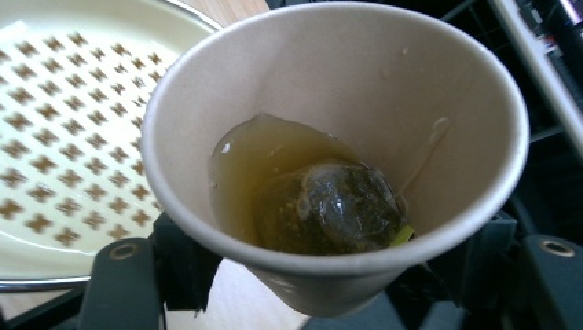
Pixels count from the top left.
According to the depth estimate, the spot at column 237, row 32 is 65mm from the camera.
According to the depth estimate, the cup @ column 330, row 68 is 76mm from the camera.
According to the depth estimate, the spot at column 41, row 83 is 137mm from the camera.
